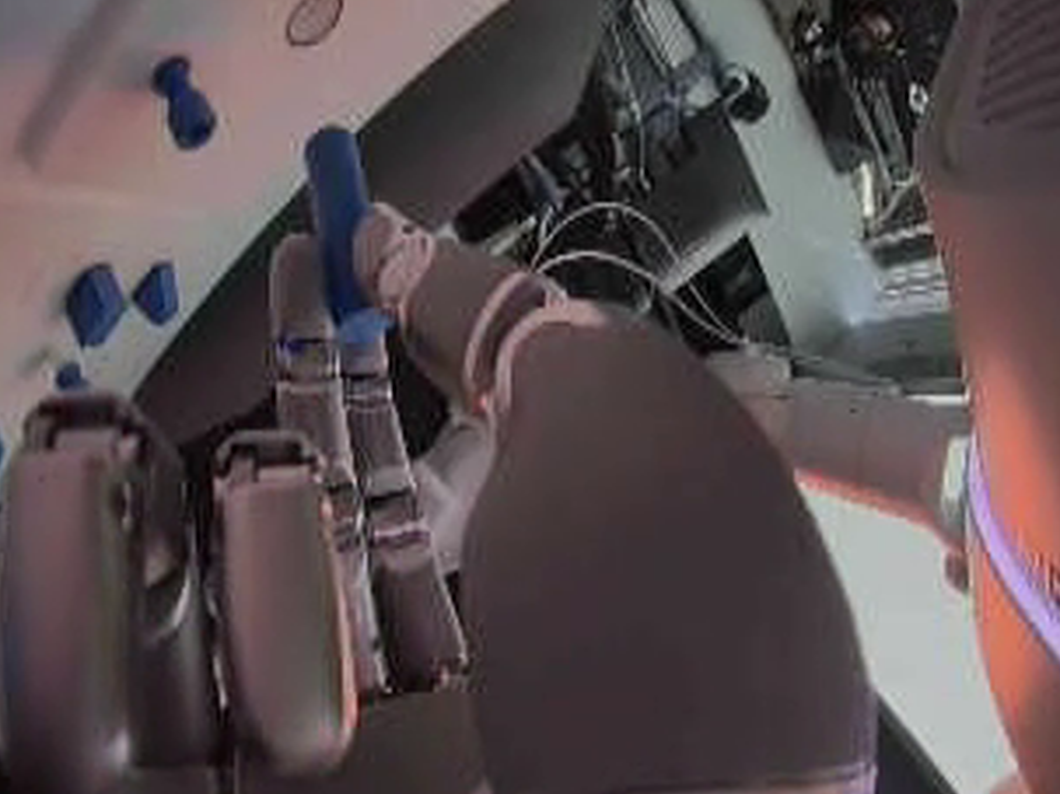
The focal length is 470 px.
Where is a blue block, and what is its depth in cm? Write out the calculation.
Location: (92, 306)
Edges: (96, 264), (96, 344)
Size in the image = 344 - 264 = 80 px
True size ≈ 2.4 cm
Depth = focal length * true size / size in the image = 470 * 2.4 / 80 = 14.1 cm
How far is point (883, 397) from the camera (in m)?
0.336
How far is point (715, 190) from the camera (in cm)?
137.1
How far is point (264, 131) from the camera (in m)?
0.168
